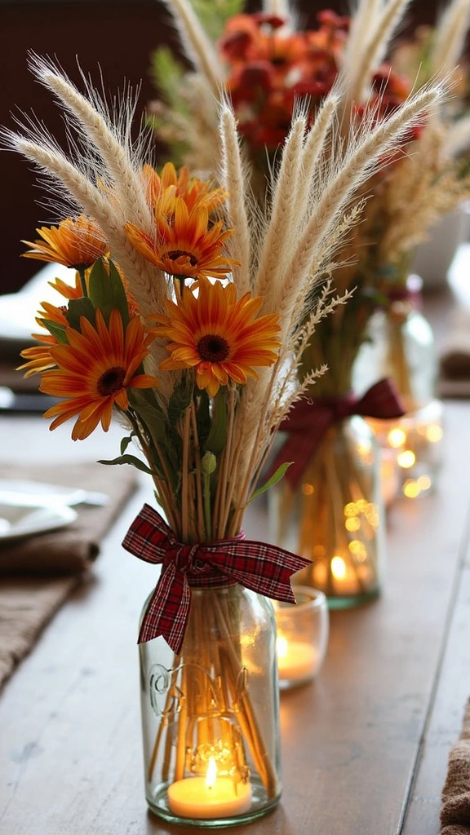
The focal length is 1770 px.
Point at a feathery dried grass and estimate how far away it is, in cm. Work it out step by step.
Pixel: (237, 198)
Edge pixels: (227, 106), (245, 291)
Span in pixels = sqrt((245 - 227)^2 + (291 - 106)^2) = 186 px
Actual span: about 9.6 cm
Distance from the camera = focal length * actual span / span in pixels = 1770 * 9.6 / 186 = 91.4 cm
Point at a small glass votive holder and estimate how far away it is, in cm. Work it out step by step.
Pixel: (301, 636)
Edge pixels: (294, 686), (308, 587)
Span in pixels = sqrt((308 - 294)^2 + (686 - 587)^2) = 100 px
Actual span: about 6.4 cm
Distance from the camera = focal length * actual span / span in pixels = 1770 * 6.4 / 100 = 113.3 cm
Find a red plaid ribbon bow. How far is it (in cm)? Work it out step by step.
Pixel: (202, 571)
Edge pixels: (130, 553), (308, 564)
Span in pixels = sqrt((308 - 130)^2 + (564 - 553)^2) = 178 px
Actual span: about 9.4 cm
Distance from the camera = focal length * actual span / span in pixels = 1770 * 9.4 / 178 = 93.5 cm
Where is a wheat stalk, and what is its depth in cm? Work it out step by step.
Pixel: (281, 214)
Edge pixels: (265, 307), (300, 116)
Span in pixels = sqrt((300 - 265)^2 + (307 - 116)^2) = 194 px
Actual span: about 9.8 cm
Distance from the camera = focal length * actual span / span in pixels = 1770 * 9.8 / 194 = 89.4 cm
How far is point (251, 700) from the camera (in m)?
0.949
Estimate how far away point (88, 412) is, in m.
0.872
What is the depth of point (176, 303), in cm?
89.0
